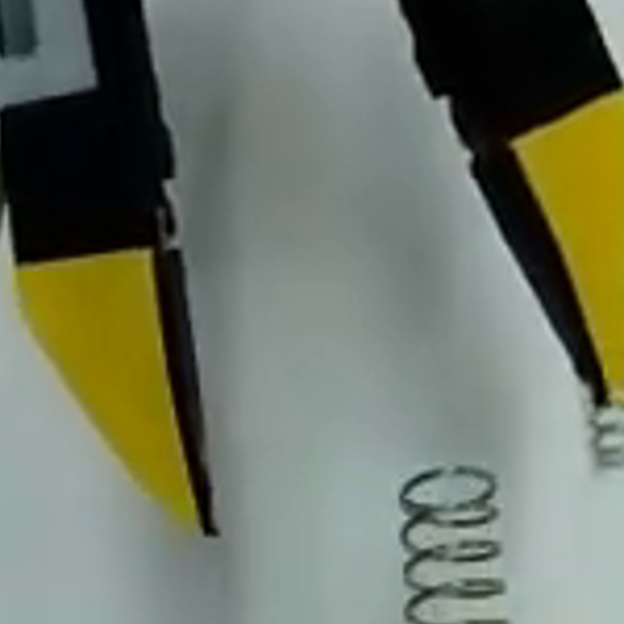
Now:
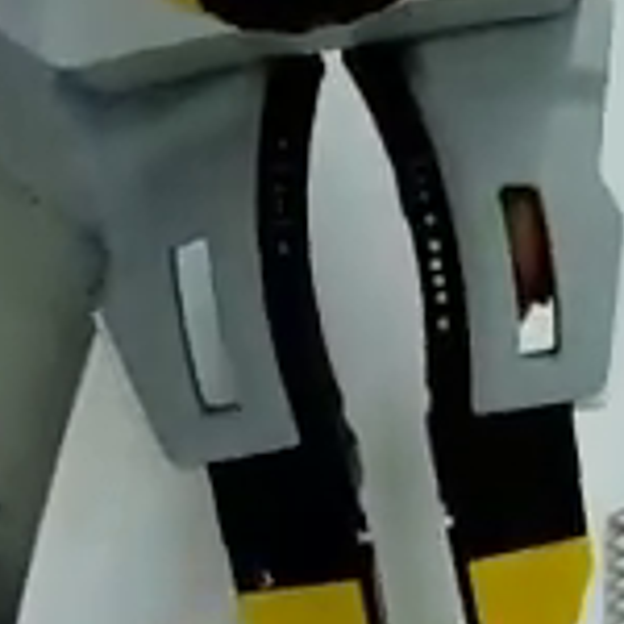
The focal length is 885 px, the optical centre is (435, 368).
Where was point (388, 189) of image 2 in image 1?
out of view
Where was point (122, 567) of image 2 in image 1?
[55, 402]
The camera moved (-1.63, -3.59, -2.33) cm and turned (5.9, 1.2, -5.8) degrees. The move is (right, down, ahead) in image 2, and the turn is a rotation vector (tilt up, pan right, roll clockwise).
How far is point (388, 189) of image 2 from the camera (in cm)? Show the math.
In image 1: out of view, so can't triangulate
Depth ≈ 29.7 cm
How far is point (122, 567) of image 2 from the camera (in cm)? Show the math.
In image 1: (55, 402)
Lens distortion: too large to triangulate
Depth ≈ 23.4 cm
